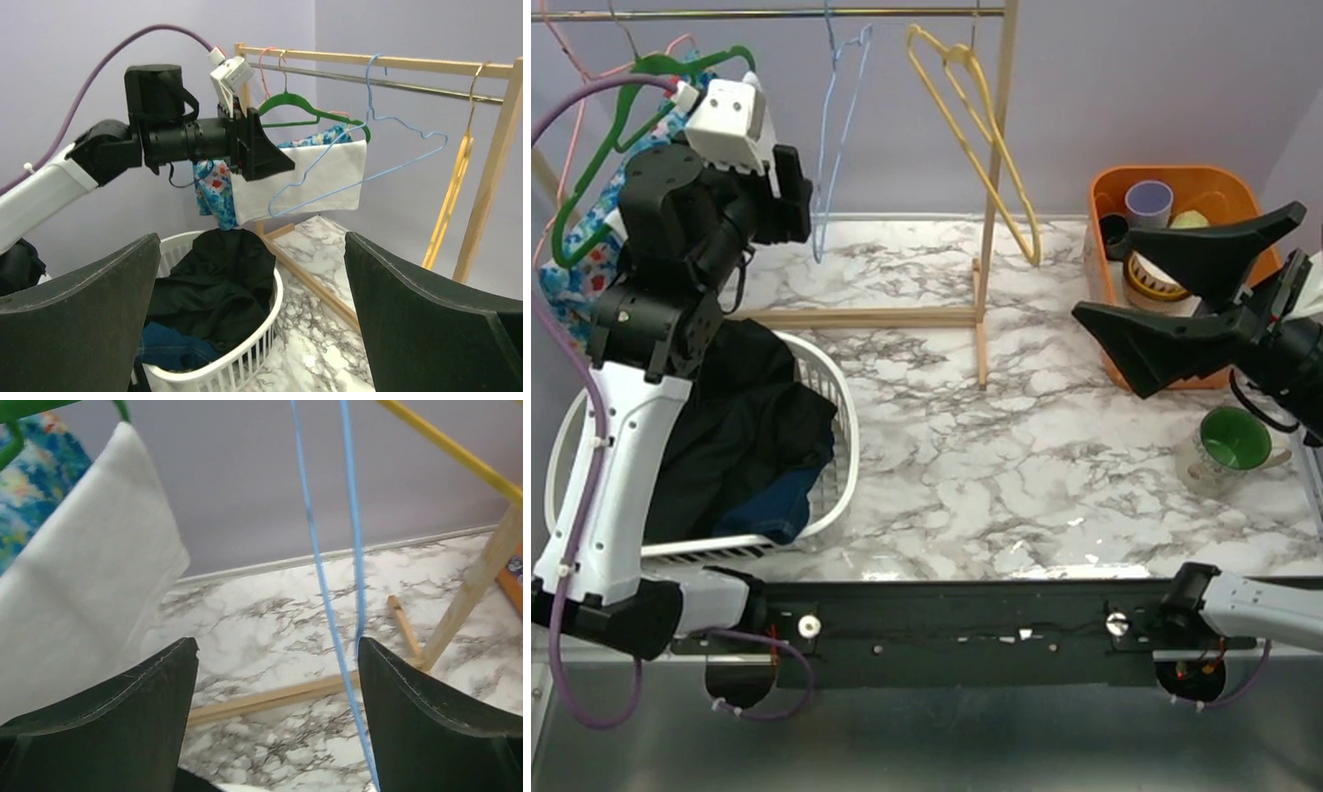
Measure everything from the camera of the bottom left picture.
Operator: Along the approach axis only, how far from the fingertips to the white cloth located at <81, 601> (centimetres)? Digits only.
Robot: 11
Operator: How far apart sideways are the gripper tips and the white cloth located at <81, 601>, and in what direction (centimetres)?
Robot: 16 left
